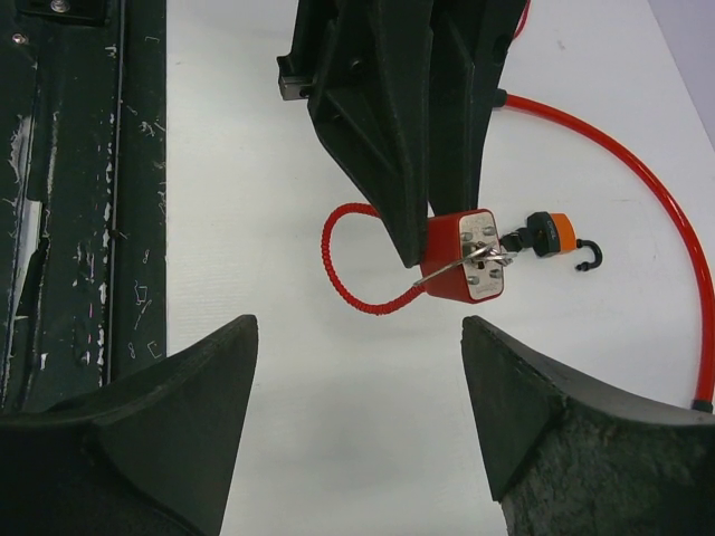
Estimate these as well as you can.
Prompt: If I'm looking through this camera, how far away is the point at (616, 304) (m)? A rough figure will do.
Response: around 0.46 m

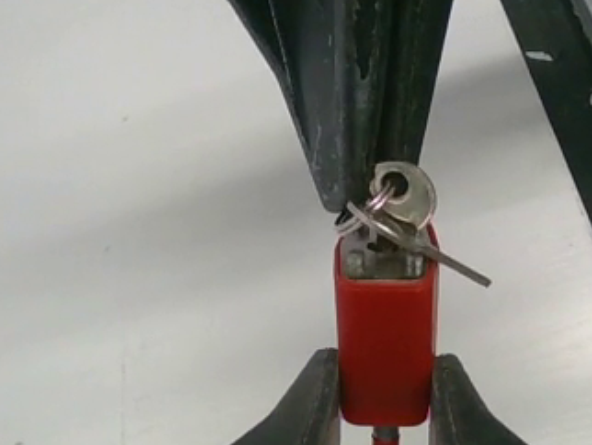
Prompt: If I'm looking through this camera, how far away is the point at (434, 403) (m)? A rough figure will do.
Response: around 0.11 m

